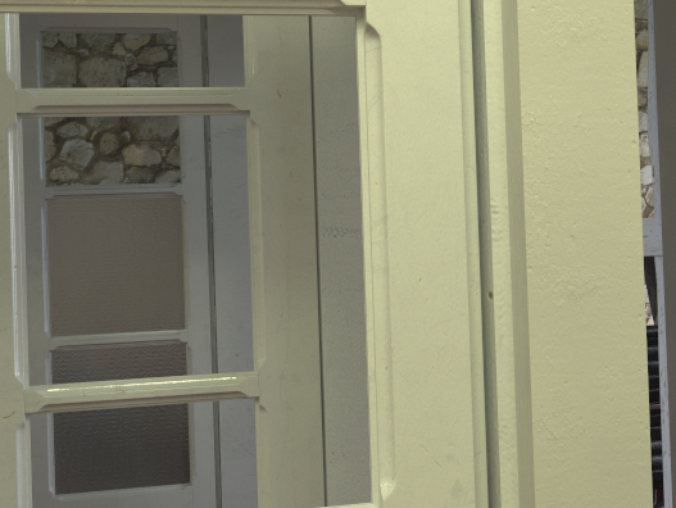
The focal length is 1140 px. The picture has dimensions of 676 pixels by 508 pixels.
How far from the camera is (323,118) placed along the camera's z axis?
5.74 ft

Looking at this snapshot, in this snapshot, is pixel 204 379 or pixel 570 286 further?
pixel 204 379

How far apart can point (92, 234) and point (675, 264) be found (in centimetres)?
163

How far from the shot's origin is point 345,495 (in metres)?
1.77

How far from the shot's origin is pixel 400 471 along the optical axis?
914mm

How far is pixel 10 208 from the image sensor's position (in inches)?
66.5

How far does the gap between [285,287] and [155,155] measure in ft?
5.12

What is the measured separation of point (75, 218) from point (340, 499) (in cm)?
166

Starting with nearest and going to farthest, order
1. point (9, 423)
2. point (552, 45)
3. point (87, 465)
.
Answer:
1. point (552, 45)
2. point (9, 423)
3. point (87, 465)

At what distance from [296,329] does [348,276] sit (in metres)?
0.11

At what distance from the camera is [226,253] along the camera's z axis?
3251 mm

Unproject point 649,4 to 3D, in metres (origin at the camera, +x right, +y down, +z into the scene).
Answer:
(0.98, -0.78, 3.47)

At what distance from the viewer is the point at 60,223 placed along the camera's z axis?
3185 mm

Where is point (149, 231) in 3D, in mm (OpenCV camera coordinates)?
(-525, -65, 3227)

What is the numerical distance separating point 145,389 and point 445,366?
0.90m

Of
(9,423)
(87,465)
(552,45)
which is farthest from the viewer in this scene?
(87,465)

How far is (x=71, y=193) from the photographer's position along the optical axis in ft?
10.4

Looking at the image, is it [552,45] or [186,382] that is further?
[186,382]

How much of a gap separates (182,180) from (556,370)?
2.43 meters

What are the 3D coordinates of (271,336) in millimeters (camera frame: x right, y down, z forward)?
(-101, 125, 1757)

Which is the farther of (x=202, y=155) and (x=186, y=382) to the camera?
(x=202, y=155)

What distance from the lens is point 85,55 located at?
318 centimetres

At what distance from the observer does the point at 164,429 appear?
10.7ft
